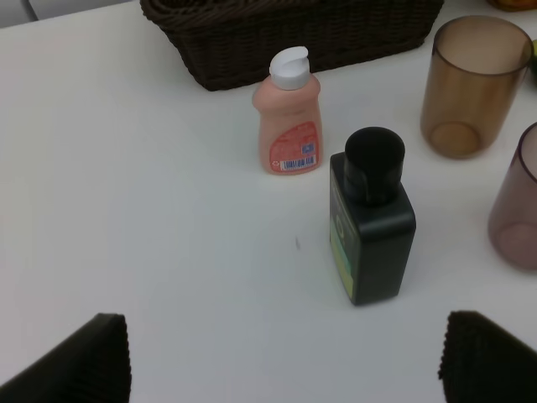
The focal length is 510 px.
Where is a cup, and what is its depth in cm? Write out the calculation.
Location: (482, 54)
Edges: (464, 157), (488, 16)
Apparent size = √((488 − 464)² + (157 − 16)²) = 143 px
Real size ≈ 11.2 cm
Depth = focal length × real size ÷ apparent size = 510 × 11.2 ÷ 143 = 39.9 cm
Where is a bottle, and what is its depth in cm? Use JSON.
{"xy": [372, 213], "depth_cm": 28.9}
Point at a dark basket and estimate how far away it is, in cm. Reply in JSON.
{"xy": [228, 41], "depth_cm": 46.5}
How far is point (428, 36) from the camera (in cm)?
55.1
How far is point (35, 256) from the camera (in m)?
0.421
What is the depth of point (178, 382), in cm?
35.5
